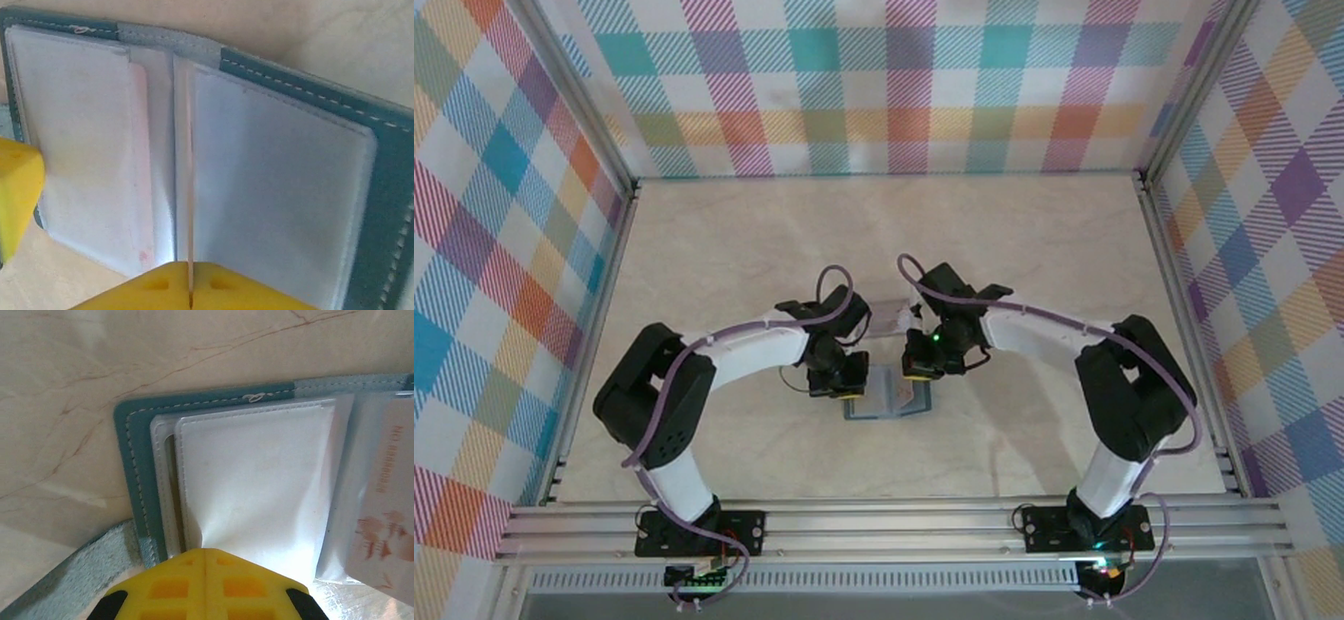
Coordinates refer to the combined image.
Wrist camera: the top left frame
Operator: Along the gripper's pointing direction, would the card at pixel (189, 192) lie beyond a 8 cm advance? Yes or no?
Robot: No
